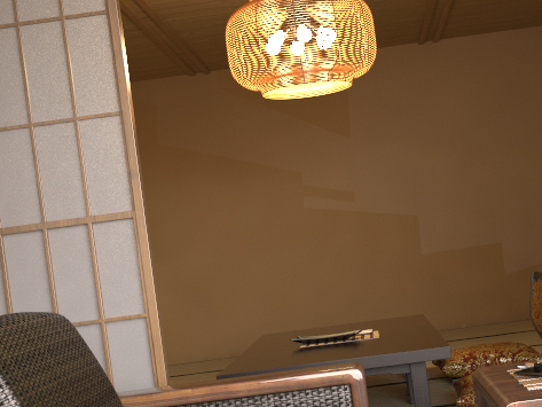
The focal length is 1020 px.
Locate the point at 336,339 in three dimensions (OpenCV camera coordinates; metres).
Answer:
(0.33, 0.69, 5.10)

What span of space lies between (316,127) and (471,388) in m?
4.75

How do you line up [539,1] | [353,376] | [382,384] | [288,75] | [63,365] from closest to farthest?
[63,365] → [353,376] → [288,75] → [382,384] → [539,1]

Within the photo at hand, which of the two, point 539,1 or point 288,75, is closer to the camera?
point 288,75

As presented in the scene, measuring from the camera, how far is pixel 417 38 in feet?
28.4

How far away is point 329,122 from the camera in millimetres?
8879

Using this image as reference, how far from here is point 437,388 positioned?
5440 millimetres

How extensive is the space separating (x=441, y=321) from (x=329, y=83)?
3.58 meters

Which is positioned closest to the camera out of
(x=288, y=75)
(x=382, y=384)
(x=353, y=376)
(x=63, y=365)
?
(x=63, y=365)

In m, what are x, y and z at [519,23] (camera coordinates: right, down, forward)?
(2.09, -1.51, 8.53)

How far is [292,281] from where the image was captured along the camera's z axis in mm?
8847

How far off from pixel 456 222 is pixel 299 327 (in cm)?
164

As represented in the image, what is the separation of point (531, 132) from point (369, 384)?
3646mm

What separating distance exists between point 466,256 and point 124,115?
6157 mm

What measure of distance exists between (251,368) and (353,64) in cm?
174

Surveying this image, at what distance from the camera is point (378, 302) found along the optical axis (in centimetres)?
878

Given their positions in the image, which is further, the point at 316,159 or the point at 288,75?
the point at 316,159

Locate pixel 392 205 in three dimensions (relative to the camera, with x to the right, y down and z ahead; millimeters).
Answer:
(1057, 20, 8796)

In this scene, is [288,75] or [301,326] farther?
[301,326]

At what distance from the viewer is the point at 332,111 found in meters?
8.88

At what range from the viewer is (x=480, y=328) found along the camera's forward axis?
842 centimetres

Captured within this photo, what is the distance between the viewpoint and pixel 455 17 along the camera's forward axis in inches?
315

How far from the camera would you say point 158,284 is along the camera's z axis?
8957 millimetres
